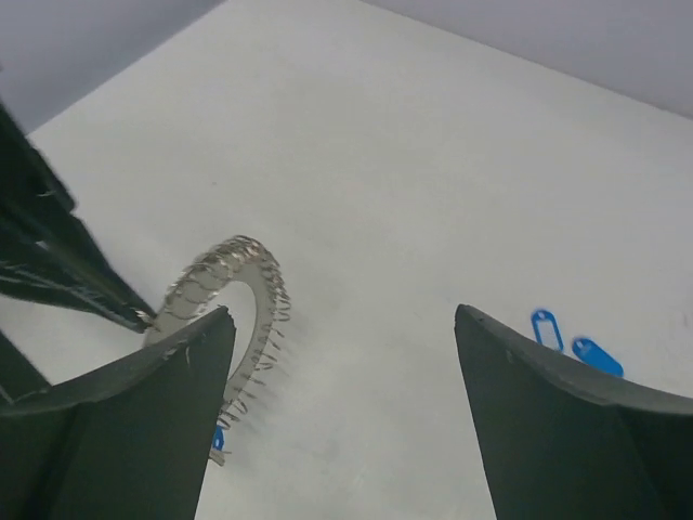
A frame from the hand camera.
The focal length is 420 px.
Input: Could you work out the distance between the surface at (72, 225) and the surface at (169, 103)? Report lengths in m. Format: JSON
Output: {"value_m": 0.49}
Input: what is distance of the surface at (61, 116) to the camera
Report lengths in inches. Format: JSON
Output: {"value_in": 24}
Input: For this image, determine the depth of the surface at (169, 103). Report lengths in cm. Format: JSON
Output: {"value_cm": 60}
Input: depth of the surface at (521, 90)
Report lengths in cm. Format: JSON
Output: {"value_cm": 58}
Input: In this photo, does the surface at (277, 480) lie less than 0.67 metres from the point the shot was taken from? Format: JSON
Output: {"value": true}
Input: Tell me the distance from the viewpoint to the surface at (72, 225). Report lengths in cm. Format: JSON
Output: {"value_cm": 19}
